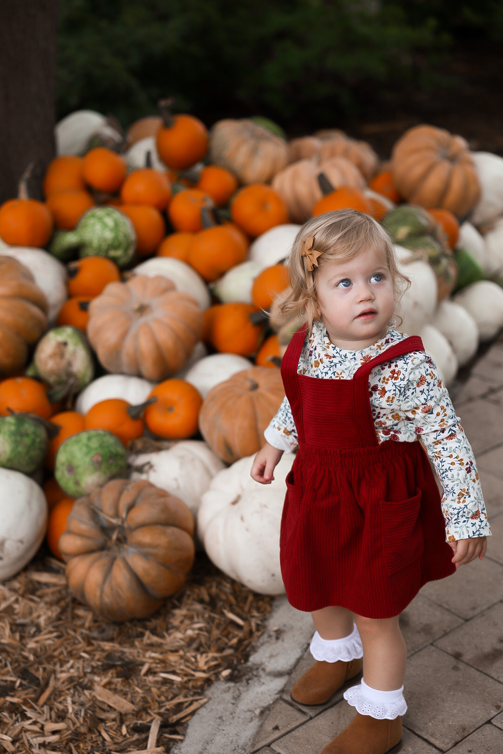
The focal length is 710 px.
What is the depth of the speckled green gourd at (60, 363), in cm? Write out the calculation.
Edges: (67, 326), (67, 393)
Actual span ≈ 32.2 cm
Apparent span = 393 - 326 = 67 px
Depth = focal length × actual span / apparent span = 710 × 32.2 / 67 = 341.2 cm
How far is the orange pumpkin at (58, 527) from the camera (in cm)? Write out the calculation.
Edges: (67, 497), (54, 555)
Actual span ≈ 25.6 cm
Apparent span = √((67 - 54)² + (555 - 497)²) = 59 px
Depth = focal length × actual span / apparent span = 710 × 25.6 / 59 = 308.1 cm
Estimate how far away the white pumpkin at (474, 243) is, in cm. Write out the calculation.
Edges: (466, 221), (484, 271)
Actual span ≈ 35.6 cm
Apparent span = √((484 - 466)² + (271 - 221)²) = 53 px
Depth = focal length × actual span / apparent span = 710 × 35.6 / 53 = 476.9 cm
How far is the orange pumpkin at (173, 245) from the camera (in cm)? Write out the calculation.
Edges: (159, 245), (188, 251)
Actual span ≈ 16.8 cm
Apparent span = √((188 - 159)² + (251 - 245)²) = 30 px
Depth = focal length × actual span / apparent span = 710 × 16.8 / 30 = 397.6 cm
